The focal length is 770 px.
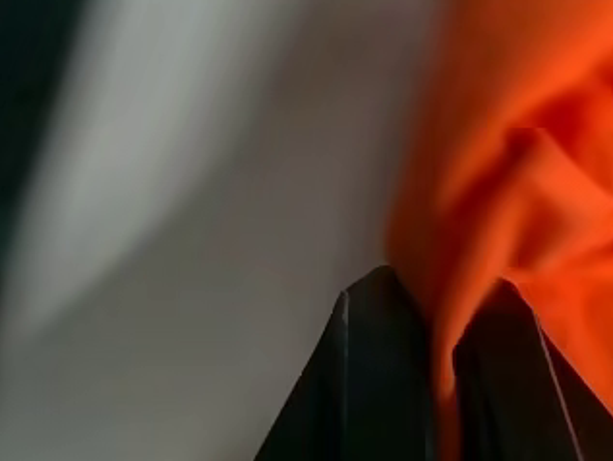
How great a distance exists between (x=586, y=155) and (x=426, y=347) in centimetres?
3.4

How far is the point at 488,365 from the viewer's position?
70 mm

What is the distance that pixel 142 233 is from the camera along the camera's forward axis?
104mm

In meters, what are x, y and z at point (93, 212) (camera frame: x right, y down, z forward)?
(-0.028, -0.002, 0.103)

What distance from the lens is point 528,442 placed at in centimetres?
6.4

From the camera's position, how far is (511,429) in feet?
0.213

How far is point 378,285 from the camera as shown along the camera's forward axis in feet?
0.255

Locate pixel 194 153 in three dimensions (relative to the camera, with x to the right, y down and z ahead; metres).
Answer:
(-0.015, -0.011, 0.106)

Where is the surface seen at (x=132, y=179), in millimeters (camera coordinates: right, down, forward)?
(-23, -7, 105)

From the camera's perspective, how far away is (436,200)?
0.080 meters

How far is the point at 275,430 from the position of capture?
68 millimetres

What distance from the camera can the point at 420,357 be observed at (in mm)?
72

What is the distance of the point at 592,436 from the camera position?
0.215 ft
